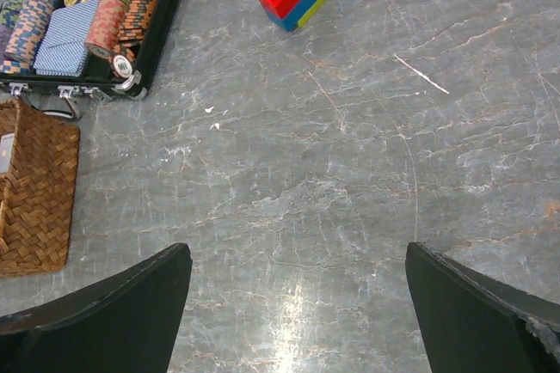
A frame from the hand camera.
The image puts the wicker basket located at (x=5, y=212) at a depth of 37.4 cm.
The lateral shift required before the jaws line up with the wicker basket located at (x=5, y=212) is 29.9 cm to the left.
